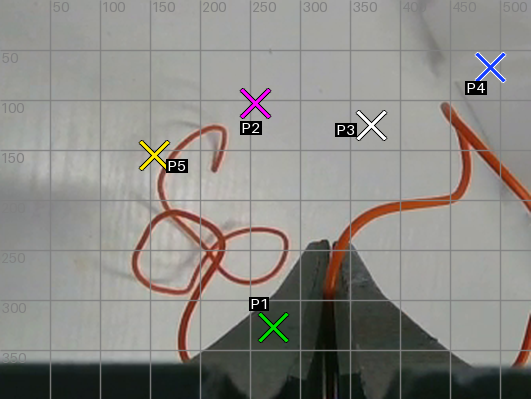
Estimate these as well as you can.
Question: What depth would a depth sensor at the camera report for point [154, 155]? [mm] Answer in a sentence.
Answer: The camera depth at point [154, 155] is 245 millimeters.

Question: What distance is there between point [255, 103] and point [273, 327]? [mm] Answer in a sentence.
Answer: Point [255, 103] and point [273, 327] are 181 millimeters apart.

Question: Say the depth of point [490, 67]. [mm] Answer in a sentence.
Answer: The camera is separated from point [490, 67] by 275 millimeters.

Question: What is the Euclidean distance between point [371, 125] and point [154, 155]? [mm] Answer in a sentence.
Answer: The actual distance between point [371, 125] and point [154, 155] is close to 105 millimeters.

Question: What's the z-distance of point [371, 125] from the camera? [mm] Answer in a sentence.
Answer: The photo places point [371, 125] at a depth of 291 millimeters.

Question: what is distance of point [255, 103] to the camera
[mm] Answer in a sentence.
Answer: From where the picture was taken, point [255, 103] is about 263 millimeters away.

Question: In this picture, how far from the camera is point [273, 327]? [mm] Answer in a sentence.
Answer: Point [273, 327] appears at a camera distance of 92 millimeters.

